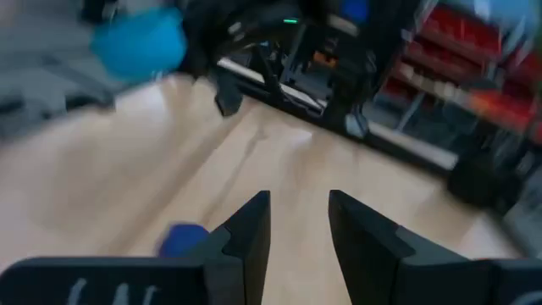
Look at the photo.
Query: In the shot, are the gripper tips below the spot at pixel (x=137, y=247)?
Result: No.
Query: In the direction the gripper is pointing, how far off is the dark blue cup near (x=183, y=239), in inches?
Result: Close to 4.3 in.
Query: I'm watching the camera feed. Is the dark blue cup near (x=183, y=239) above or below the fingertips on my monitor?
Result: The dark blue cup near (x=183, y=239) appears below the fingertips in the picture.
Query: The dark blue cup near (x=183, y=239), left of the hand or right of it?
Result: Left!
